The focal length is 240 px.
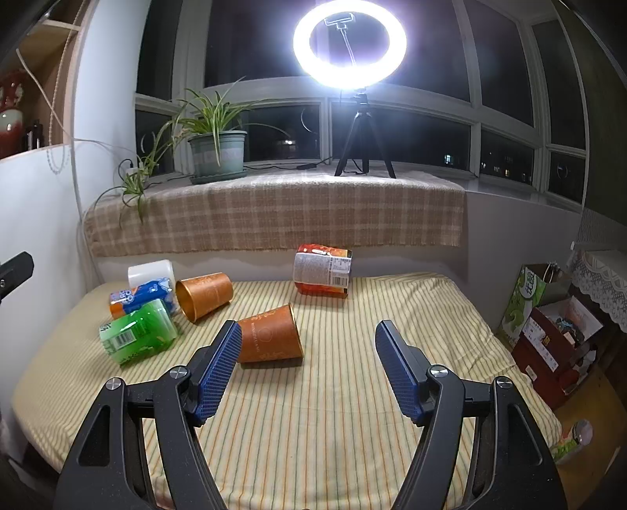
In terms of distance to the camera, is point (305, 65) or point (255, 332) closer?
point (255, 332)

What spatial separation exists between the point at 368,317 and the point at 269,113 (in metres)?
1.077

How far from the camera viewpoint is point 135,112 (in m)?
0.591

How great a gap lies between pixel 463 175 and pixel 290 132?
3.211ft

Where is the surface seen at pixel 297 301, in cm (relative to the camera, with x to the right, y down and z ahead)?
(-2.0, 6.9, 41.3)

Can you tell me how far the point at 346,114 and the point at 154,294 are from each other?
43.25 inches

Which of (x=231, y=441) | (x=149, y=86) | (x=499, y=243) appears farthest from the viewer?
(x=149, y=86)

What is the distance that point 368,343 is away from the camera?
1.027 feet

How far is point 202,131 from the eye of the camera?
457 mm

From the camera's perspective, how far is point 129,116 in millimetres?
539

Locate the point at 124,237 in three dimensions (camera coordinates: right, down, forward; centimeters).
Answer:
(-43.6, -5.4, 44.6)

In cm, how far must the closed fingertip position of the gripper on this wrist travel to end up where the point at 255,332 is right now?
15.5

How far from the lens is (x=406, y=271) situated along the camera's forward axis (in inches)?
19.55

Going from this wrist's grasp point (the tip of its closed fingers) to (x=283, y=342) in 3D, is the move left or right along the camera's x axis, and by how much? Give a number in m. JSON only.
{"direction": "left", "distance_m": 0.030}

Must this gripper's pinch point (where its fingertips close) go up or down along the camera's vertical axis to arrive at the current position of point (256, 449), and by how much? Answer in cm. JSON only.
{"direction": "down", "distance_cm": 14.5}

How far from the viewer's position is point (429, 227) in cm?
45.1

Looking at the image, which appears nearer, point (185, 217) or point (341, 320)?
point (341, 320)

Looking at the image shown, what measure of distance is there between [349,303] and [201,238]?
0.317 metres

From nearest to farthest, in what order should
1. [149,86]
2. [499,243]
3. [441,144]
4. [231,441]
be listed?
[231,441] → [499,243] → [149,86] → [441,144]

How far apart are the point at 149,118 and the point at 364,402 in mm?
1154

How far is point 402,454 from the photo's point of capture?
0.530 feet

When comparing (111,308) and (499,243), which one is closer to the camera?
(111,308)

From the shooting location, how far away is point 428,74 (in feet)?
2.959

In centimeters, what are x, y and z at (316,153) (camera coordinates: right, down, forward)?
(3.7, -52.7, 110.8)

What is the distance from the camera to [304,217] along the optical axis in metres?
0.442

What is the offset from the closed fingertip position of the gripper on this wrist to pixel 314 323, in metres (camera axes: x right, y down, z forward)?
(0.006, 0.058, 0.230)

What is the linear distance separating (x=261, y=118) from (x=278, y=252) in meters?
0.898
